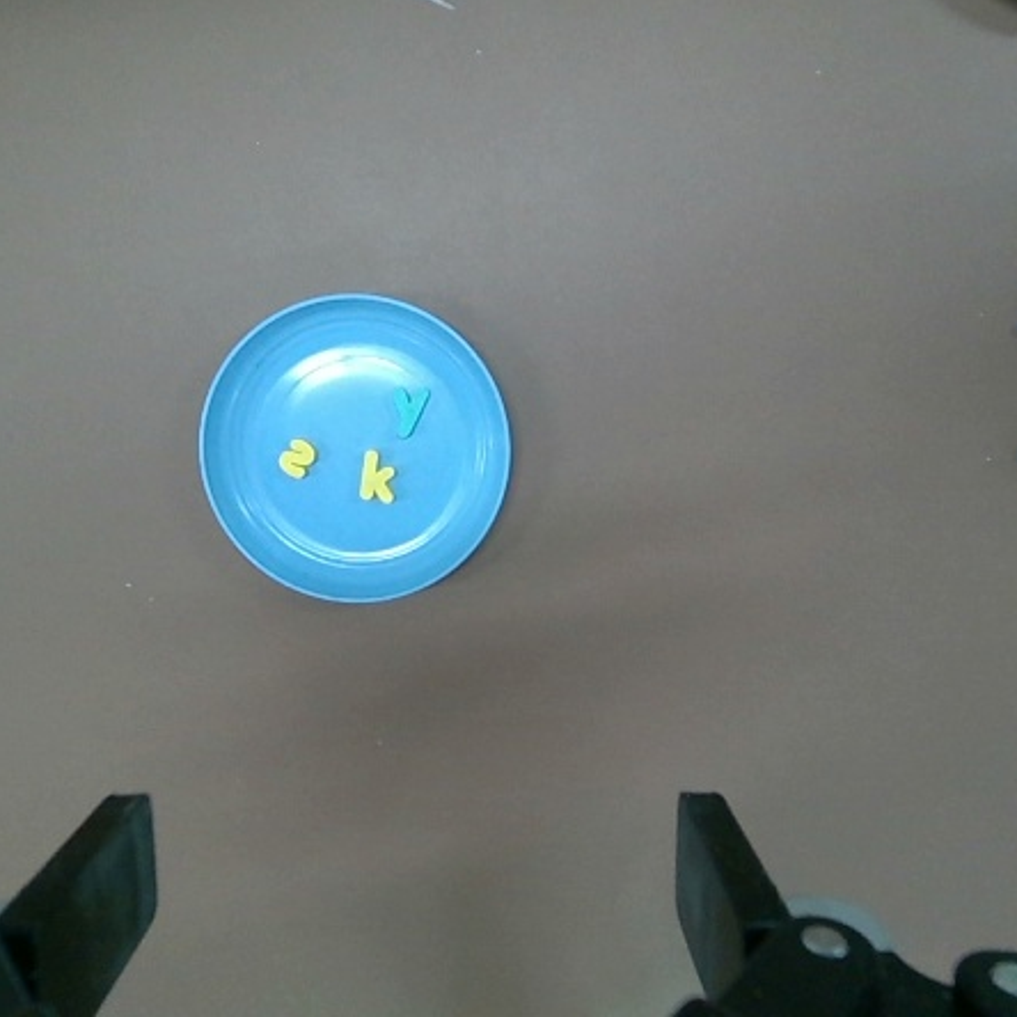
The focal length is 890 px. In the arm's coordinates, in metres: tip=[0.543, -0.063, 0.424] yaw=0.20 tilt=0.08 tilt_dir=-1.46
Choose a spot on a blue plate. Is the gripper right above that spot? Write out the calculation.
Blue plate: at (285, 541)
Where the gripper would land: (463, 461)
Offset right in the picture ≈ -0.118 m
Offset up in the picture ≈ -0.050 m
Picture right, in the arm's axes = (cos(yaw), sin(yaw)) = (cos(0.20), sin(0.20)) = (0.980, 0.199)
Picture up, in the arm's axes = (-sin(yaw), cos(yaw)) = (-0.199, 0.980)
Move = offset right × picture right + offset up × picture up = -0.118 × (0.980, 0.199) + (-0.050) × (-0.199, 0.980) = (-0.106, -0.072) m
Target = tip + move = (0.543, -0.063) + (-0.106, -0.072) = (0.437, -0.135) m
Distance to move = √((-0.106)² + (-0.072)²) = 0.128 m
Lined up (within 0.02 m)? 0.128 ≥ 0.02, so no
